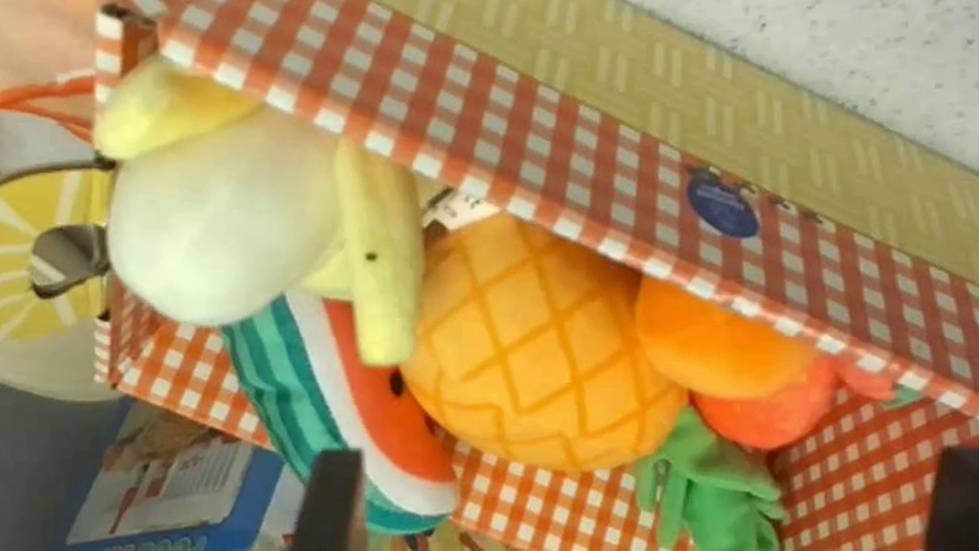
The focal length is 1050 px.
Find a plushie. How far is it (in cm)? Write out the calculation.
Position in the image: (330, 403)
Opposite edges: (282, 458), (398, 379)
Size in pixels = sqrt((398 - 282)^2 + (458 - 379)^2) = 140 px
True size ≈ 4.5 cm
Depth = focal length * true size / size in pixels = 1050 * 4.5 / 140 = 33.8 cm
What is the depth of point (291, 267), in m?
0.228
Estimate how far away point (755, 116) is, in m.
0.270
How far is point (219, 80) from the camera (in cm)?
20.6
